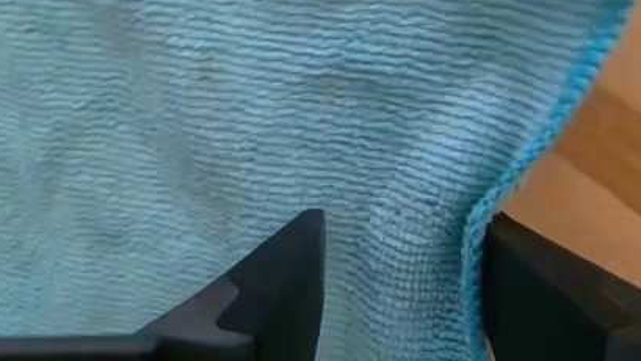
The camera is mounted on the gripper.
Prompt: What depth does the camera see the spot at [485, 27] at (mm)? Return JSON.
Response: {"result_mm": 93}

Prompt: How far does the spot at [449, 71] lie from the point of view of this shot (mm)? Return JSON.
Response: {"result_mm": 97}

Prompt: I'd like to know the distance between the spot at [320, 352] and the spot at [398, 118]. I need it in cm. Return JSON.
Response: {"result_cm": 5.8}

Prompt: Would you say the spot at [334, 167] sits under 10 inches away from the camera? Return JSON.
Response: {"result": true}

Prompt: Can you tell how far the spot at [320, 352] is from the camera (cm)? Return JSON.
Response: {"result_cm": 12.1}

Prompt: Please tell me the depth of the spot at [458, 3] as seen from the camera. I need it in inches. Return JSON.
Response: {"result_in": 3.7}

